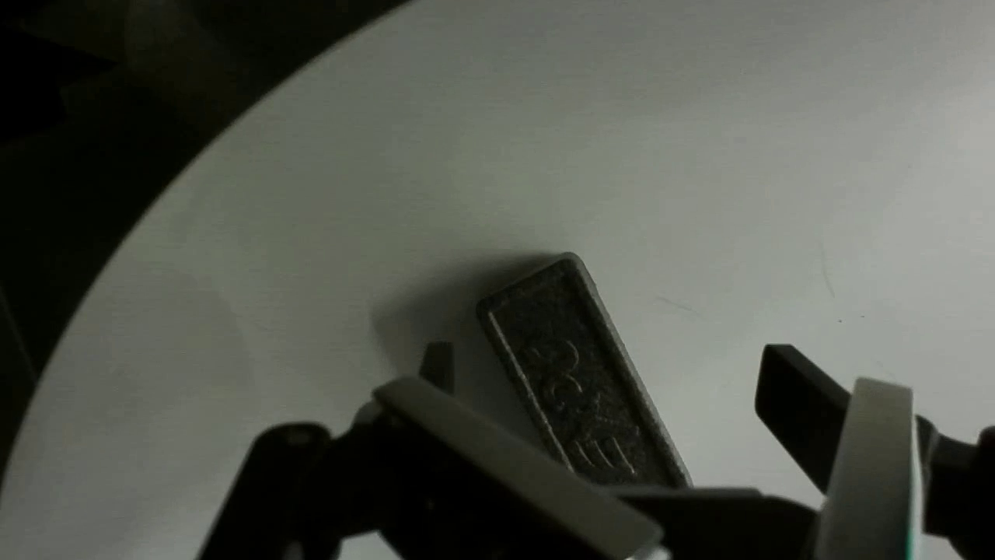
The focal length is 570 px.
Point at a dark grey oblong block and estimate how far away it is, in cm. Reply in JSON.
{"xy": [544, 317], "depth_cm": 24.4}
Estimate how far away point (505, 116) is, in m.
0.265
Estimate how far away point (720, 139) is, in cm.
25.7
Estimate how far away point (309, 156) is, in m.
0.277
